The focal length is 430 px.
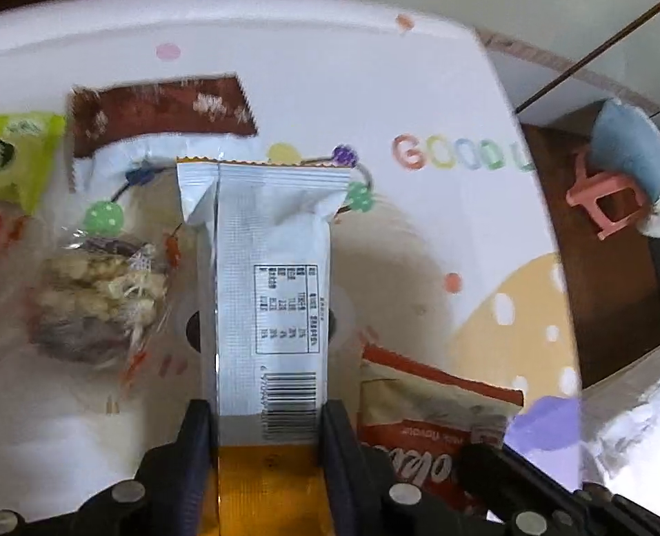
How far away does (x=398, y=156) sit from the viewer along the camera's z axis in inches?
8.43

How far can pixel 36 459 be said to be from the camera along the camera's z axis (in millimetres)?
123

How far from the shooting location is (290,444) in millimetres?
110

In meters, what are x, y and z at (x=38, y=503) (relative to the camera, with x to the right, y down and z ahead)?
(-0.111, 0.092, 0.118)

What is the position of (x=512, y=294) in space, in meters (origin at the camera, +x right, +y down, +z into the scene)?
(0.103, 0.013, 0.222)

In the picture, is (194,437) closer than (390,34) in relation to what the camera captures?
Yes

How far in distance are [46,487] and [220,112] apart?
177mm

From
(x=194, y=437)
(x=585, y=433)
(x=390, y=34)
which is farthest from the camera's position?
(x=585, y=433)

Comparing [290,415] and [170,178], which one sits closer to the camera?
[290,415]

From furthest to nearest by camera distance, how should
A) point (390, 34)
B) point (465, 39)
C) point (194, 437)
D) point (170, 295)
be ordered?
1. point (465, 39)
2. point (390, 34)
3. point (170, 295)
4. point (194, 437)

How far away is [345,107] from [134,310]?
146mm

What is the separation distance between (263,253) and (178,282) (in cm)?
5.8

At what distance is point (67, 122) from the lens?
153 mm

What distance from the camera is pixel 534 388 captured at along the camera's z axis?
0.22 metres

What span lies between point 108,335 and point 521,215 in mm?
229

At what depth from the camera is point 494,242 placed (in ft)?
0.74

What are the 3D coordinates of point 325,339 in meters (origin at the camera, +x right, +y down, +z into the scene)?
(-0.001, 0.020, 0.119)

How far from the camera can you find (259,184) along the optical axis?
5.03 inches

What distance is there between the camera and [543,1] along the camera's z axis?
0.69 metres

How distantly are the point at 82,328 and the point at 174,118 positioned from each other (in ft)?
0.32

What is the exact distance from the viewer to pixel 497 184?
23.8 cm

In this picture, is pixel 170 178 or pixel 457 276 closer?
pixel 170 178

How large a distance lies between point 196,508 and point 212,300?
5.7cm
